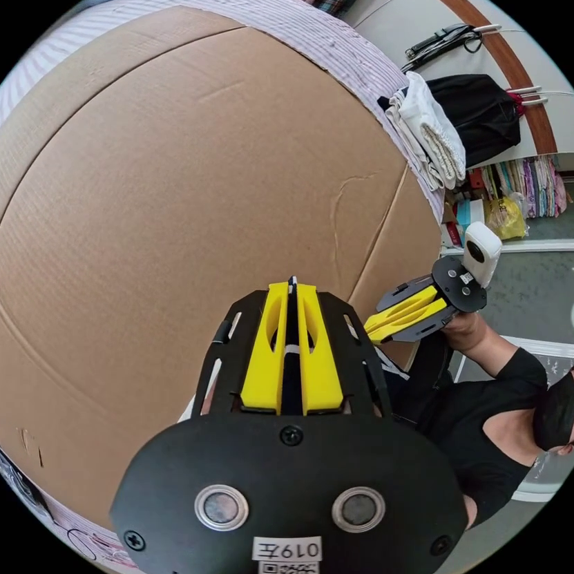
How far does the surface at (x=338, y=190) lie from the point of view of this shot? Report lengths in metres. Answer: 0.361 metres from the camera.
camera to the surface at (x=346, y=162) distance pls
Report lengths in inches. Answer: Somewhere near 14.7 inches.
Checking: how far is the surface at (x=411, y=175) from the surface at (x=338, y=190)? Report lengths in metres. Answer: My estimate is 0.386 metres.
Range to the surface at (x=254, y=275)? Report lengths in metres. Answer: It's roughly 0.292 metres from the lens.
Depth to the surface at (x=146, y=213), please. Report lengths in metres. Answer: Depth: 0.220 metres.
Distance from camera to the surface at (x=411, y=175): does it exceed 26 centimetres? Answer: yes
